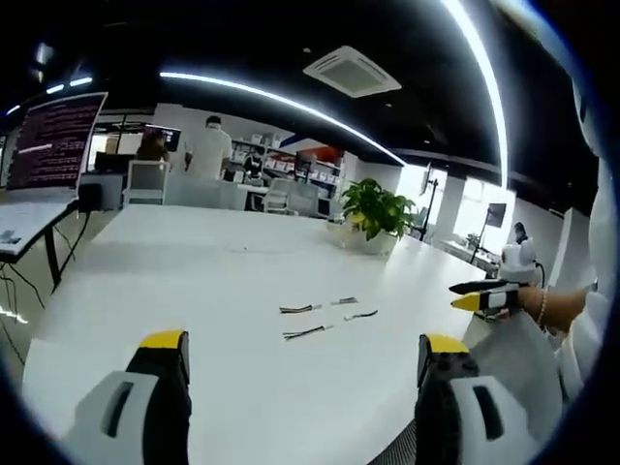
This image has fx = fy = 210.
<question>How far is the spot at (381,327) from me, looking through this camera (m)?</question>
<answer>approx. 0.372 m</answer>
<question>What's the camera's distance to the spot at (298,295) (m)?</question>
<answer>approx. 0.434 m</answer>
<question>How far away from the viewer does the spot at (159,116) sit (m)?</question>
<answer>approx. 3.474 m</answer>
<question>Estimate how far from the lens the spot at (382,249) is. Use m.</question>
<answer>approx. 0.861 m</answer>
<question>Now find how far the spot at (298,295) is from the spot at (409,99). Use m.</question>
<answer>approx. 3.554 m</answer>
